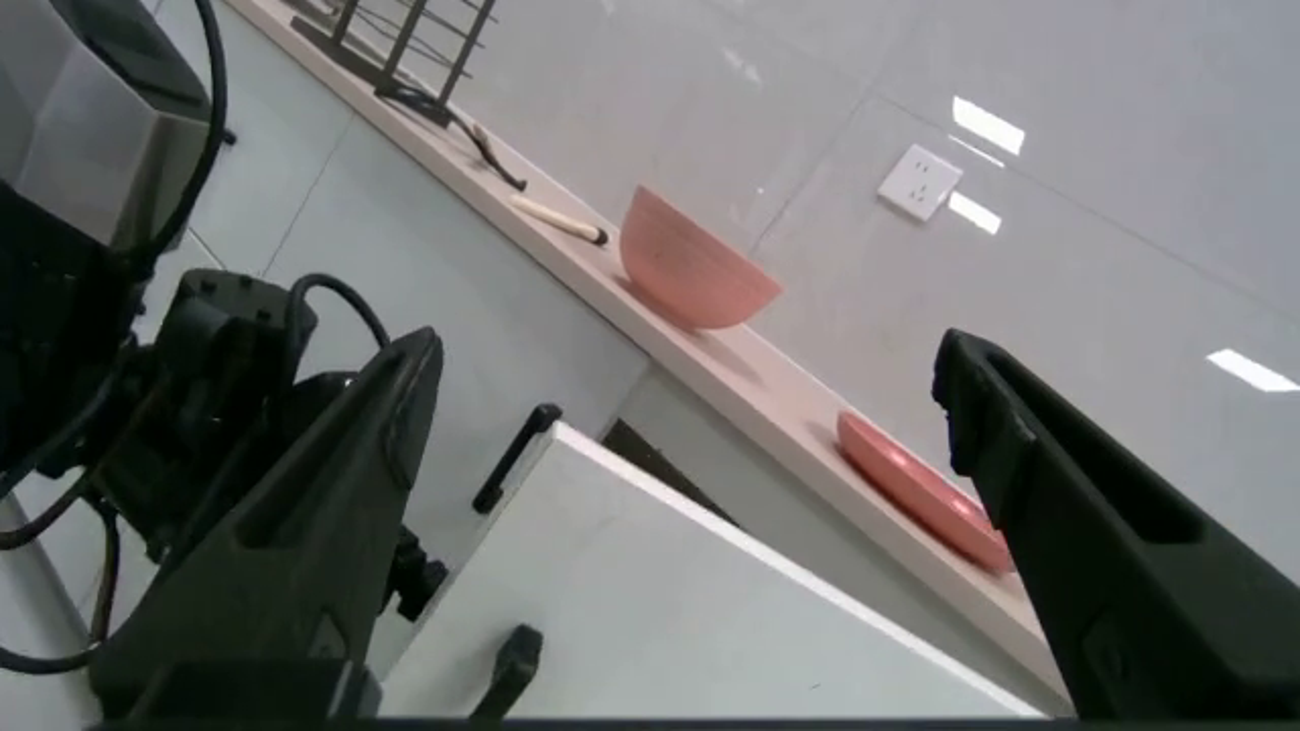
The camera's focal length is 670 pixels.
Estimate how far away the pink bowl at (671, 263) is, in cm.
52.5
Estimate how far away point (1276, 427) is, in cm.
75.8
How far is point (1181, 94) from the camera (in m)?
0.80
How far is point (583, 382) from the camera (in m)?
0.48
